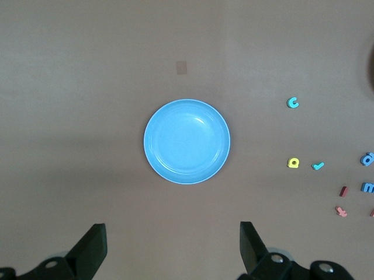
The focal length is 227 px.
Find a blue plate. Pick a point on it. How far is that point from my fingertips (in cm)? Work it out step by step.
Where the fingertips would meet: at (174, 228), depth ≈ 16.4 cm
Blue plate: at (187, 142), depth ≈ 53.8 cm
Ahead = object depth - fingertip depth = 53.8 - 16.4 = 37.4 cm
Right of the fingertips ≈ 0.7 cm
Down from the fingertips ≈ -6.2 cm
Straight-line distance = √(ahead² + right² + down²) = √(37.4² + 0.7² + (-6.2)²) = 37.9 cm
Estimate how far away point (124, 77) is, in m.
0.510
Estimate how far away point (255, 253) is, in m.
0.114
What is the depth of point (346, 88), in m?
0.543
